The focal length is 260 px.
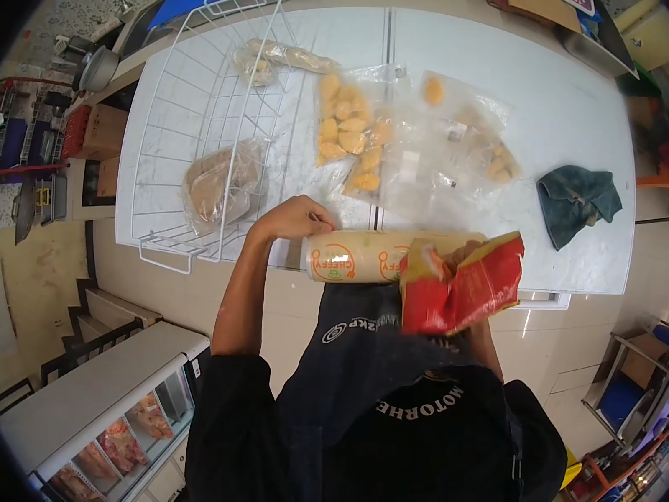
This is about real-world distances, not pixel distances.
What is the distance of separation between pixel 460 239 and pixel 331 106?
344 millimetres

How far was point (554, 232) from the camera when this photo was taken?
41.6cm

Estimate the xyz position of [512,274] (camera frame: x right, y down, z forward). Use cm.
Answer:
(21.6, 3.0, 26.0)

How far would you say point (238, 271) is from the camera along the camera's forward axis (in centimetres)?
36.6

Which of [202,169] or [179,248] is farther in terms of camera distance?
[202,169]

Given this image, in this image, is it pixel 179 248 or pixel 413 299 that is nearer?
pixel 413 299

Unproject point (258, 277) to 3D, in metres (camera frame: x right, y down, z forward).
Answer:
(-0.115, 0.040, 0.374)

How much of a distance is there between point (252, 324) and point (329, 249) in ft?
0.576

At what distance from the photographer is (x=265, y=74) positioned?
1.437 ft

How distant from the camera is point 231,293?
1.176 feet

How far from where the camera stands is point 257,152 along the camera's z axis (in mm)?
484

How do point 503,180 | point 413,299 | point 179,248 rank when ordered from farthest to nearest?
point 503,180, point 179,248, point 413,299

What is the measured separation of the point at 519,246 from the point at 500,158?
0.253 metres

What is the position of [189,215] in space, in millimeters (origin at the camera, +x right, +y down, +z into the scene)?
(-284, -69, 446)

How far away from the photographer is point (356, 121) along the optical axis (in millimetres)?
436

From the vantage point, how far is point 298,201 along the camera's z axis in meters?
0.400

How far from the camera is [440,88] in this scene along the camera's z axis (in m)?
0.406

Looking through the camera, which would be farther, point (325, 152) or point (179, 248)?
point (325, 152)

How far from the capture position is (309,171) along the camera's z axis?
50.1 centimetres

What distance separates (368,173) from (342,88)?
183mm

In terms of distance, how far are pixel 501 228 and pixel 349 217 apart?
1.052ft

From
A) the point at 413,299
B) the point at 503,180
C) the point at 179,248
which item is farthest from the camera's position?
the point at 503,180

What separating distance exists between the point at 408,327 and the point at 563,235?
48.6 centimetres
